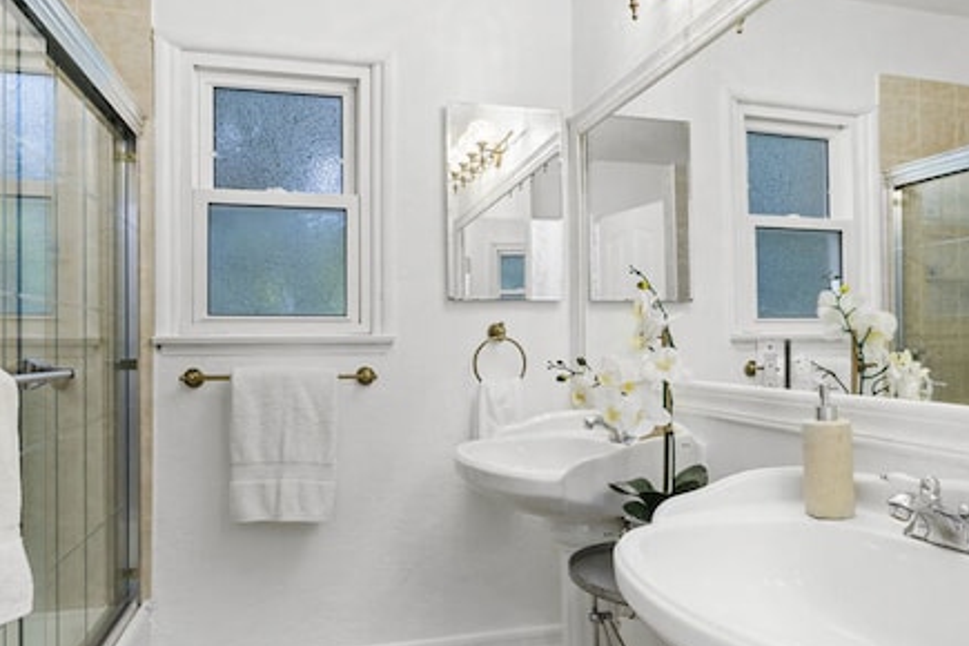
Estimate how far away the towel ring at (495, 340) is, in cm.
214.1
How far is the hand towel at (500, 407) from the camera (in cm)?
208.0
